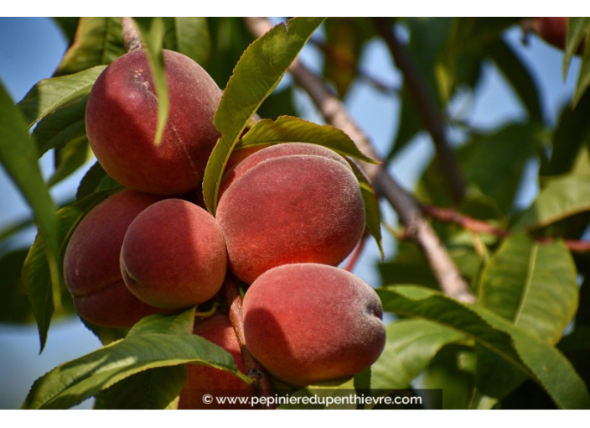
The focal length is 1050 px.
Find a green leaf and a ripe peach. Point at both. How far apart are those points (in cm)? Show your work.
Green leaf: at (127, 361), depth ≈ 45.9 cm
Ripe peach: at (289, 210), depth ≈ 48.3 cm
Difference across the image ≈ 9.6 cm
Depth difference = 48.3 - 45.9 = 2.4 cm
Distance = √(difference across the image² + depth difference²) = √(9.6² + 2.4²) = 9.9 cm
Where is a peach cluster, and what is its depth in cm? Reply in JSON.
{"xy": [242, 237], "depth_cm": 48.8}
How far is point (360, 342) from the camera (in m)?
0.468
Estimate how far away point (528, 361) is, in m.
0.612
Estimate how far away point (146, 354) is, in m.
0.455
